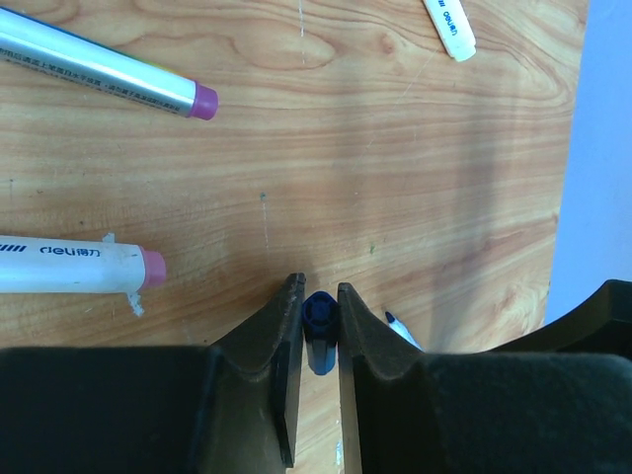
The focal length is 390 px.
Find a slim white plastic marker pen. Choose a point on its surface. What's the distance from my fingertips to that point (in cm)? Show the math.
Where the fingertips would meet: pixel (320, 288), depth ≈ 14.9 cm
Slim white plastic marker pen: pixel (36, 266), depth ≈ 8.5 cm
Forward = object depth - fingertip depth = 8.5 - 14.9 = -6.4 cm
Right of the fingertips ≈ -6.3 cm
Down from the fingertips ≈ -1.3 cm
Total distance = √(forward² + right² + down²) = √((-6.4)² + (-6.3)² + (-1.3)²) = 9.1 cm
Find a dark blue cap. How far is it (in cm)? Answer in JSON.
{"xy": [321, 313], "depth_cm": 12.3}
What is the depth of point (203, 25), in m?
0.110
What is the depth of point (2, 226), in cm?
8.8
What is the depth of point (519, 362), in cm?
3.4
